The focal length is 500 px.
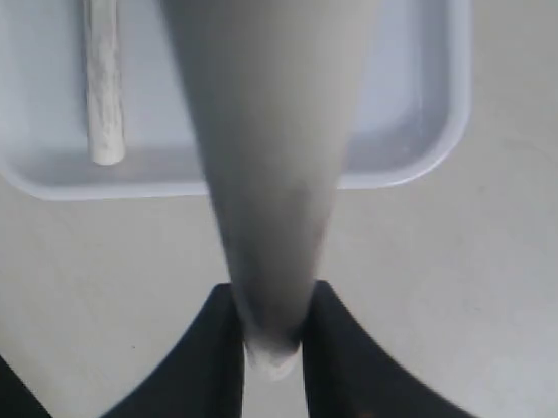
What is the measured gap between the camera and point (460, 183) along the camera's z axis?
0.196 m

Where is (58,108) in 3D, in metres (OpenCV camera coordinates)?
(-0.093, -0.042, 0.205)

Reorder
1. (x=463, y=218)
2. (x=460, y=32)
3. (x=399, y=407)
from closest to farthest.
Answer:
(x=399, y=407) → (x=460, y=32) → (x=463, y=218)

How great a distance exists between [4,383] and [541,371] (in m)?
0.258

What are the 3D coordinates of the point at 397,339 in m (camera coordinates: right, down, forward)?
(0.051, 0.056, 0.221)

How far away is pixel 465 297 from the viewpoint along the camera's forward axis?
21.1 cm

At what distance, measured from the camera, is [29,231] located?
22.7 centimetres

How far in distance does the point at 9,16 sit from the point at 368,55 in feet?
0.472

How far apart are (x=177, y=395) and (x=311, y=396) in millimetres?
40

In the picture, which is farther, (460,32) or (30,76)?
(30,76)

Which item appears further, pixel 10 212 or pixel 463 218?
pixel 10 212

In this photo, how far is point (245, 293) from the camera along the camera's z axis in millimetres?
109

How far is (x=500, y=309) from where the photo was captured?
21.0cm

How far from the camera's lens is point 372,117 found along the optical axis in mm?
190

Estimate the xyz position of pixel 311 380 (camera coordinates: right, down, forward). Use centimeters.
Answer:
(0.6, 3.5, 10.4)

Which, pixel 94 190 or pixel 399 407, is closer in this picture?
pixel 399 407

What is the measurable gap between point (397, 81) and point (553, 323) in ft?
0.387

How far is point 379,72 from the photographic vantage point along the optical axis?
0.185m

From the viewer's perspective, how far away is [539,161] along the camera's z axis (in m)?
0.190

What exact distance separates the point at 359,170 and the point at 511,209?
5.9cm

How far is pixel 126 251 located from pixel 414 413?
0.583 feet

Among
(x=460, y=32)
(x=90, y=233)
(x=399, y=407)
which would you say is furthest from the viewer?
(x=90, y=233)

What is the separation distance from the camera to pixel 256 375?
237 millimetres
